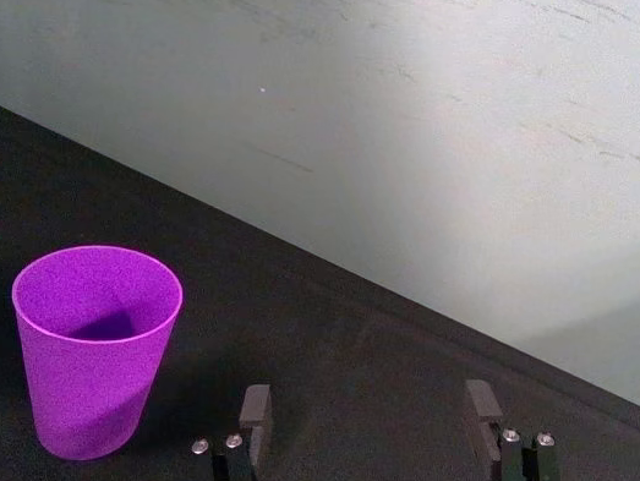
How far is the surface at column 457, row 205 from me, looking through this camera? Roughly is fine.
approximately 69 centimetres
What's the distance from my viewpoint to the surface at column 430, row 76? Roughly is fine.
approximately 63 centimetres
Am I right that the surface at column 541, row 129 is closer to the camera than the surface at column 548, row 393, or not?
no
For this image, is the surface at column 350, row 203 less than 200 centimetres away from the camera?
yes
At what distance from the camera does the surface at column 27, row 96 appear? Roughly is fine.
approximately 89 centimetres
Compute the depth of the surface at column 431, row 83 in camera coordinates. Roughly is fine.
approximately 64 centimetres
